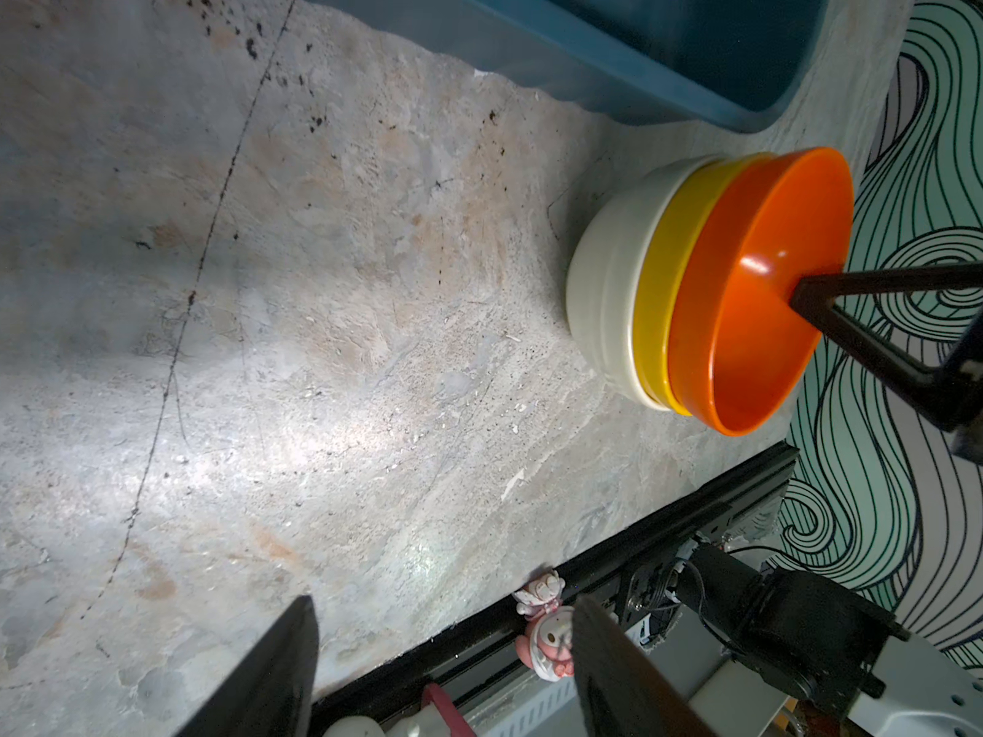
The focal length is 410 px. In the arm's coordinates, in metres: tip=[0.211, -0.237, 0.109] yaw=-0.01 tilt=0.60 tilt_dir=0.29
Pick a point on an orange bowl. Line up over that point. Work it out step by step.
Orange bowl: pixel (757, 287)
Going straight down, the gripper lands at: (306, 442)
Error right in the image: about 0.210 m
Error up in the image: about 0.057 m
Image right, in the arm's axes = (cos(yaw), sin(yaw)) = (cos(-0.01), sin(-0.01)) = (1.000, -0.010)
Image up, in the arm's axes = (-sin(yaw), cos(yaw)) = (0.010, 1.000)
Move = error right * image right + error up * image up = 0.210 * (1.000, -0.010) + 0.057 * (0.010, 1.000) = (0.211, 0.055) m
Goal = tip + move = (0.211, -0.237) + (0.211, 0.055) = (0.422, -0.182) m
Length of the move = sqrt(0.211^2 + 0.055^2) = 0.218 m
Lined up before the move (within 0.02 m)? 0.218 >= 0.02, so no
